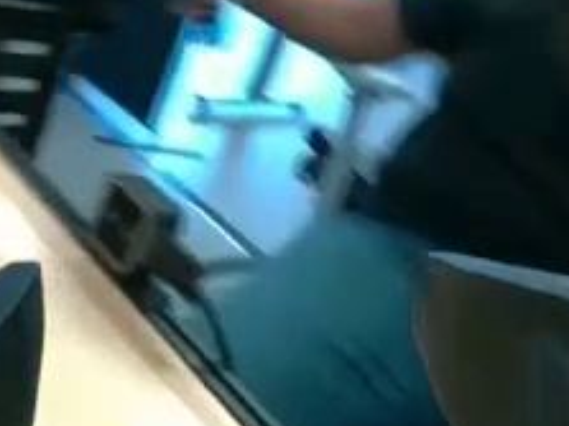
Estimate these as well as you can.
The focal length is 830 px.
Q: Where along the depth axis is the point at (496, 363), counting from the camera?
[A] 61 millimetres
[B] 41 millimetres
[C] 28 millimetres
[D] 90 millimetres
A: D
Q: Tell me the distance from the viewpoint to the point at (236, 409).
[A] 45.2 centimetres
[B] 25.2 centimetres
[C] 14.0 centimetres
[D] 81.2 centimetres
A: A
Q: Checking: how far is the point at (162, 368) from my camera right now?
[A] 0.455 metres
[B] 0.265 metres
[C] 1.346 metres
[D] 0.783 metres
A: A
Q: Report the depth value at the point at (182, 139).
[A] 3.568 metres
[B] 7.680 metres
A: A
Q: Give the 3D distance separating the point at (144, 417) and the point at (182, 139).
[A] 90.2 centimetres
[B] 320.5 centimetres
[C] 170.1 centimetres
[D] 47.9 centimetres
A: B
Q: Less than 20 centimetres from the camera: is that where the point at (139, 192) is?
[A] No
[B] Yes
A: A
